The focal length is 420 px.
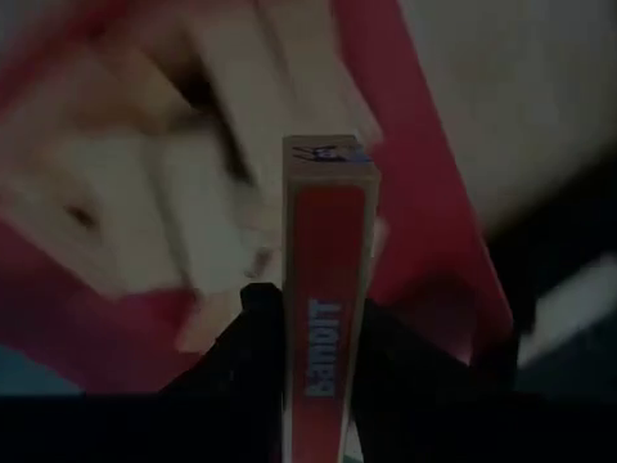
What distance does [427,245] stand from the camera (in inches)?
9.77

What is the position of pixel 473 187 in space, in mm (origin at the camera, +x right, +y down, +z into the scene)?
(104, -28, 274)

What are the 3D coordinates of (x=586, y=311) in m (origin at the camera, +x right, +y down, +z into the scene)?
(0.247, 0.072, 0.390)

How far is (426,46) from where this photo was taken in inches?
8.30

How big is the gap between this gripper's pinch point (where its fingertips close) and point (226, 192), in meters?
0.092

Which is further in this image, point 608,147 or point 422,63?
point 608,147

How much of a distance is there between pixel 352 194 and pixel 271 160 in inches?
4.56

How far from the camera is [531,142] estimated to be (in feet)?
0.879

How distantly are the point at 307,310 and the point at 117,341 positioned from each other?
0.208 metres

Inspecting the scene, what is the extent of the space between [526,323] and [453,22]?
17.0 centimetres

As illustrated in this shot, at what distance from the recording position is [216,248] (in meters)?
0.201

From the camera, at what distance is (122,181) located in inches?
6.63

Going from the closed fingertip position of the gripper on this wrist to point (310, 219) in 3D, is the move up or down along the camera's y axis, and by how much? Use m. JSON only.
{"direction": "up", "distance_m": 0.021}

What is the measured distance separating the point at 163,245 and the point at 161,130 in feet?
0.180

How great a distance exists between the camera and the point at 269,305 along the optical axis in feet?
0.304

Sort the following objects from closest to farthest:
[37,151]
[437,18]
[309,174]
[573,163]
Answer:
[309,174], [37,151], [437,18], [573,163]

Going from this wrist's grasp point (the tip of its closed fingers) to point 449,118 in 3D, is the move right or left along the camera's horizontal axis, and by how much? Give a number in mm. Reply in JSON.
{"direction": "right", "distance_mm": 76}

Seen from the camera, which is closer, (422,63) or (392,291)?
(422,63)

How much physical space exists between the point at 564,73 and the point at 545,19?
38mm

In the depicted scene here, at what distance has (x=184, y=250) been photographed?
195 mm

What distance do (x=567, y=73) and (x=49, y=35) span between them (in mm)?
264

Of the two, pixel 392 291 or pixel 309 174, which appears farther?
pixel 392 291

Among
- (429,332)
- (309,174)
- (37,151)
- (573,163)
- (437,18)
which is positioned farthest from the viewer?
(573,163)

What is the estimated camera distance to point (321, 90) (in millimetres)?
165

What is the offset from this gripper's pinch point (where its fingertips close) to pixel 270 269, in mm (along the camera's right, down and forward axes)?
(-22, 1, 113)

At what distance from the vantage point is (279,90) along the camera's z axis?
0.160m

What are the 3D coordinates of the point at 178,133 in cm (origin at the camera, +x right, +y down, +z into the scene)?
(-5.3, -4.0, 16.5)
